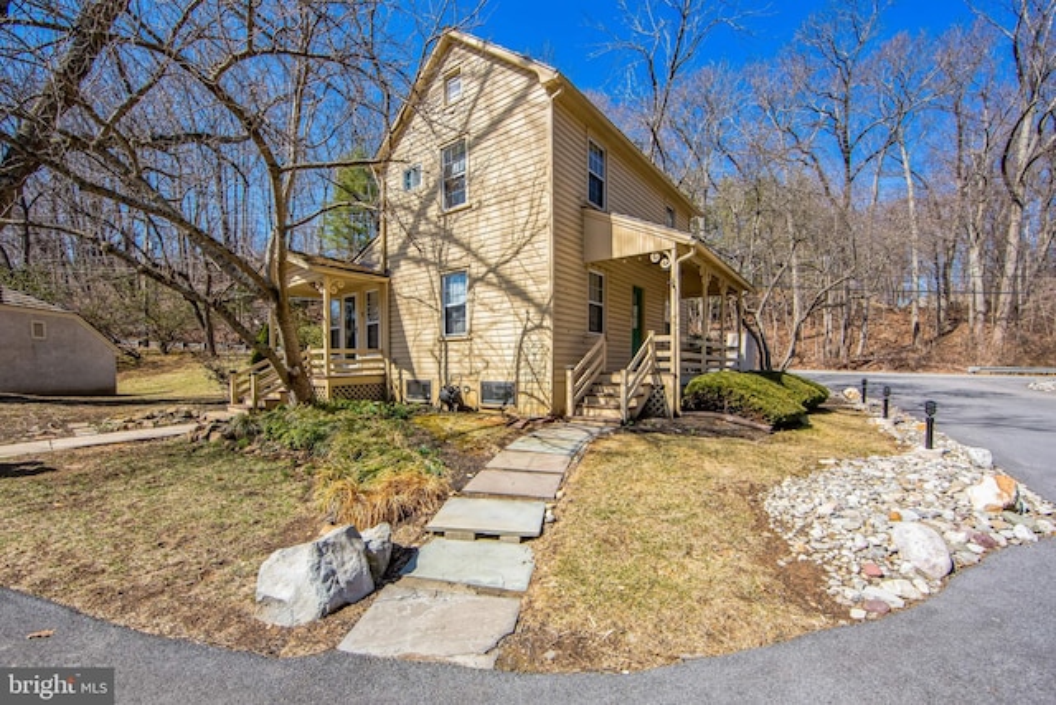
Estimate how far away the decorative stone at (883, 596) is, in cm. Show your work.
Edge pixels: (861, 590), (904, 605)
Real span ≈ 31.4 cm
Span in the image = √((904 - 861)² + (605 - 590)²) = 46 px
Focal length ≈ 470 px
Distance = focal length × real span / span in the image = 470 × 31.4 / 46 = 320.8 cm
